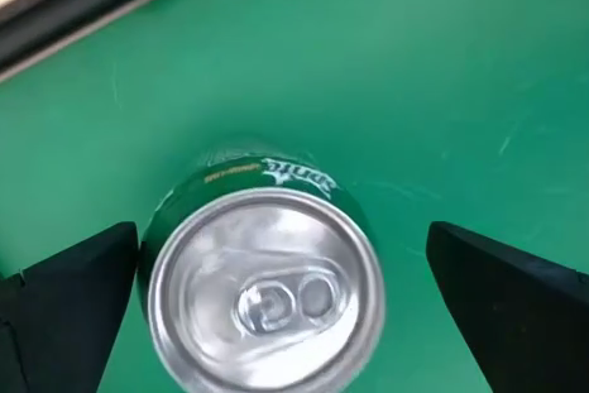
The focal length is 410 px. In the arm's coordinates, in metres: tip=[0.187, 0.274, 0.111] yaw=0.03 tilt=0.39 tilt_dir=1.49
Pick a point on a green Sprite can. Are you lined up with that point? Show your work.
Green Sprite can: at (262, 292)
Spot straight below the gripper: (284, 240)
Gap right in the image ≈ -0.007 m
Gap up in the image ≈ -0.011 m
Image right, in the arm's axes = (cos(yaw), sin(yaw)) = (cos(0.03), sin(0.03)) = (1.000, 0.030)
Image up, in the arm's axes = (-sin(yaw), cos(yaw)) = (-0.030, 1.000)
Move = gap right * image right + gap up * image up = -0.007 * (1.000, 0.030) + (-0.011) * (-0.030, 1.000) = (-0.007, -0.011) m
Goal = tip + move = (0.187, 0.274) + (-0.007, -0.011) = (0.180, 0.263) m
Length of the move = sqrt((-0.007)^2 + (-0.011)^2) = 0.013 m
Lined up (within 0.02 m)? 0.013 < 0.02, so yes
